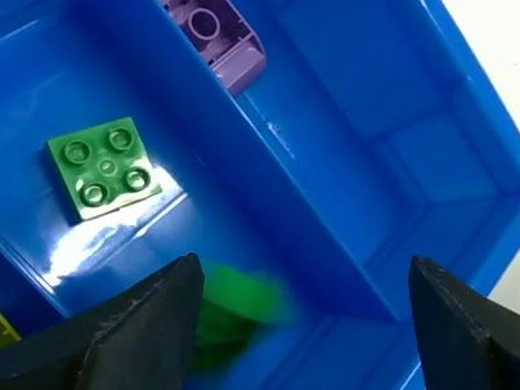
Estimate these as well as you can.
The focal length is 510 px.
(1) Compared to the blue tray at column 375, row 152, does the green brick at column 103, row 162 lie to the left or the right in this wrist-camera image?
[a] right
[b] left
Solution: b
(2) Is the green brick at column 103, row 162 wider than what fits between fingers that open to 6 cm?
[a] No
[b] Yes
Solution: a
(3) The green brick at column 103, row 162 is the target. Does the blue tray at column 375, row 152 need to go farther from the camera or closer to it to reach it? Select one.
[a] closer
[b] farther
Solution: a
